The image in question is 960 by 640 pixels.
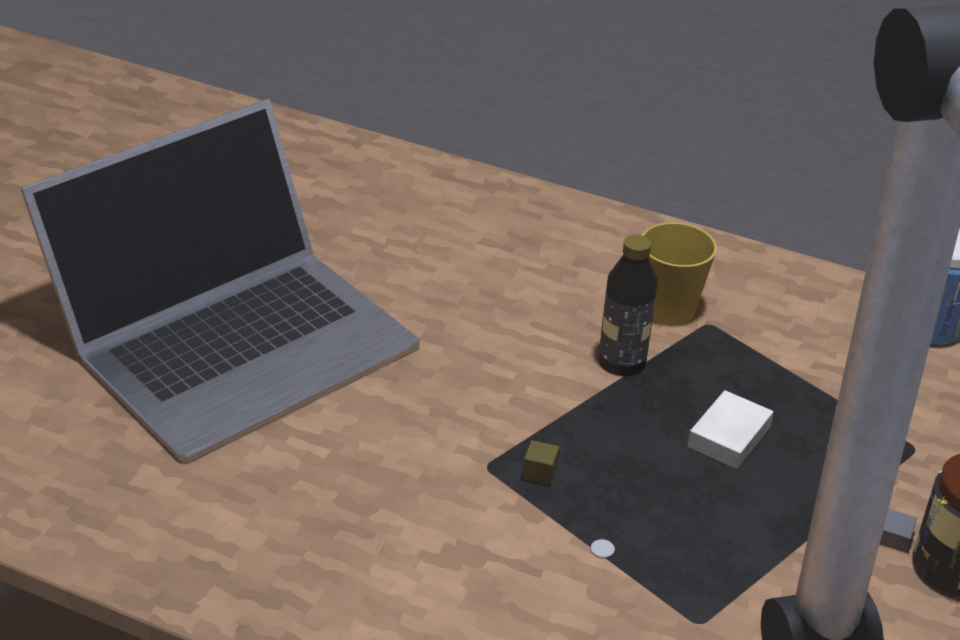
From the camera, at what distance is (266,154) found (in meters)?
1.885

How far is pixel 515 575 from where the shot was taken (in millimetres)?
1552

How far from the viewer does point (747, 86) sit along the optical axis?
359.8cm

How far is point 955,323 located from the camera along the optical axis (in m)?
1.848

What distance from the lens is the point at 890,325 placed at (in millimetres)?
1158

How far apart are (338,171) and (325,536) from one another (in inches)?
26.55

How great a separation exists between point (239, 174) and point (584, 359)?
0.462 meters

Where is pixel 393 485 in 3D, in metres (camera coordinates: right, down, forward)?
(-0.090, 0.173, 1.644)

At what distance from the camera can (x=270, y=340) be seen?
1.803 metres

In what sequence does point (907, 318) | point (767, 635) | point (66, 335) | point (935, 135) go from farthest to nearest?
point (66, 335)
point (767, 635)
point (907, 318)
point (935, 135)

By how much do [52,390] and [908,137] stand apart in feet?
3.374

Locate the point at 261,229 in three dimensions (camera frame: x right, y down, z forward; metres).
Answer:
(-0.262, -0.109, 1.892)

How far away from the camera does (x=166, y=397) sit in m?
1.717

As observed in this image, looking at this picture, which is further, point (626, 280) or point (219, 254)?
point (219, 254)

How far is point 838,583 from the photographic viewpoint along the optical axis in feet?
4.299

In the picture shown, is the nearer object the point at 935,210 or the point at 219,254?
the point at 935,210

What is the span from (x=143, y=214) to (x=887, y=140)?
6.872ft

